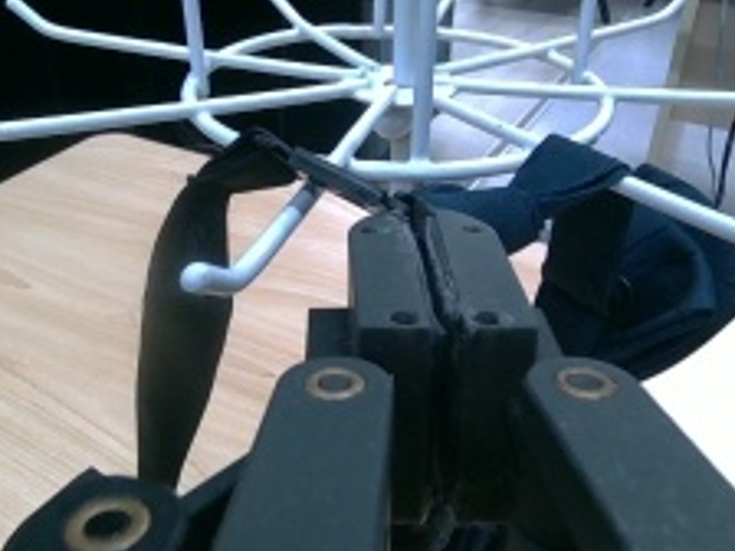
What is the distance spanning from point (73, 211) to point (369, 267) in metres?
0.468

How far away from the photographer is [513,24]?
9.716 feet

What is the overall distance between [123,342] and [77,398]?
0.142 ft

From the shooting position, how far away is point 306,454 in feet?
0.204

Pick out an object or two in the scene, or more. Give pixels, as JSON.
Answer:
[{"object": "dark fabric bow tie", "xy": [634, 264]}]

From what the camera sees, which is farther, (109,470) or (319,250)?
(319,250)

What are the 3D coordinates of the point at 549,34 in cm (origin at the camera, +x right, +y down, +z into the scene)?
(73.9, -98.1, 284.9)

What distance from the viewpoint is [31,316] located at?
1.362 feet

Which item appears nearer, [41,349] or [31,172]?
[41,349]

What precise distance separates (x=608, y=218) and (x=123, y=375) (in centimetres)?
29.9

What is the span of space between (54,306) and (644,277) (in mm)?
368

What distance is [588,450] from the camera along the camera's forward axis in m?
0.062

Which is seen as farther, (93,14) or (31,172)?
(93,14)

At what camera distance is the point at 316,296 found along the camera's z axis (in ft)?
1.414

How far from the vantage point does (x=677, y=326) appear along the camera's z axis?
14.1 cm

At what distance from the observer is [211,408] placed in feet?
1.174

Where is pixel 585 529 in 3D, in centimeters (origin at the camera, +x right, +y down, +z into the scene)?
(1.8, 2.1, 6.0)

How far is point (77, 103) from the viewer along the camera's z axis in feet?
4.587
